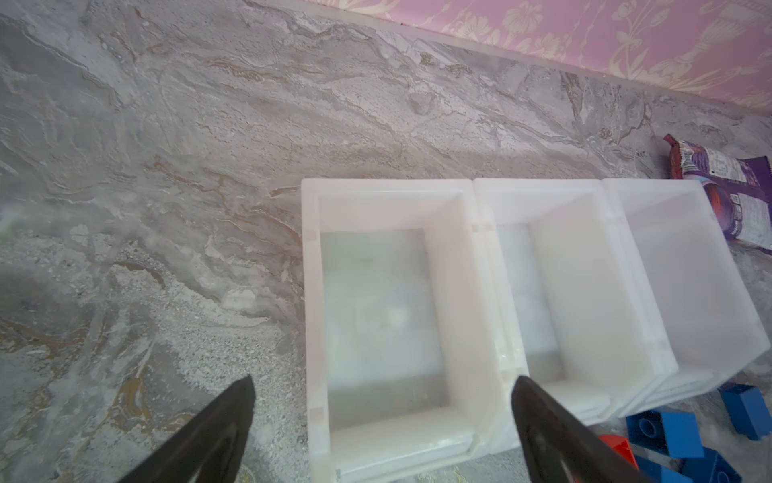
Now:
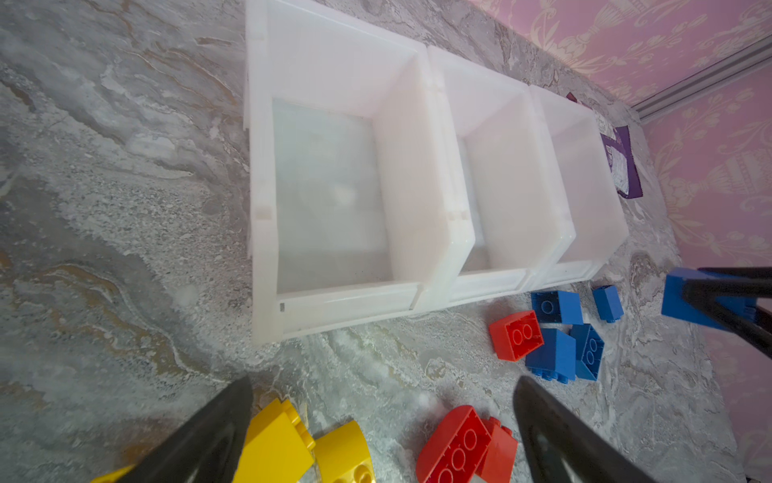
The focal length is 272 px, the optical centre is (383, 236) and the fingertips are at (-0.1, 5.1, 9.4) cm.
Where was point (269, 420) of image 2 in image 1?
out of view
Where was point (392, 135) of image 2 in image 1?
[442, 256]
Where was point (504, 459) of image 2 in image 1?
out of view
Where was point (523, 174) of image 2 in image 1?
[600, 281]
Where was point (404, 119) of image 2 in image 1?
[452, 248]
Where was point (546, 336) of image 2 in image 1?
[647, 472]
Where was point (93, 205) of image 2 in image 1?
[200, 359]
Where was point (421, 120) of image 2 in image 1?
[469, 259]
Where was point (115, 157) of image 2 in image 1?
[214, 314]
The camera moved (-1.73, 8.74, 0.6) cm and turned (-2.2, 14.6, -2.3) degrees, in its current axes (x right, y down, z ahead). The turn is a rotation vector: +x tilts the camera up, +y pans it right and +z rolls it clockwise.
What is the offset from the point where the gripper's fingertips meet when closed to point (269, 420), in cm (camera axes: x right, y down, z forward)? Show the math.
In image 1: out of view, so can't triangulate
Depth ~ 14.9 cm
Right of the camera ~ -6.2 cm
Down from the camera ~ 9.5 cm
Offset = (right, down, depth) - fingertips = (-6.2, 9.5, 14.9) - (-0.1, 5.1, 9.4) = (-6.1, 4.4, 5.5) cm
Is that point where the fingertips would close? no
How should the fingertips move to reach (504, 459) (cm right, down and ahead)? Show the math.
In image 1: out of view, so can't triangulate
Depth ~ 22.7 cm
Right of the camera ~ 10.2 cm
Down from the camera ~ 17.5 cm
Offset = (right, down, depth) - fingertips = (10.2, 17.5, 22.7) - (-0.1, 5.1, 9.4) = (10.3, 12.4, 13.3) cm
Is that point where the fingertips would close? no
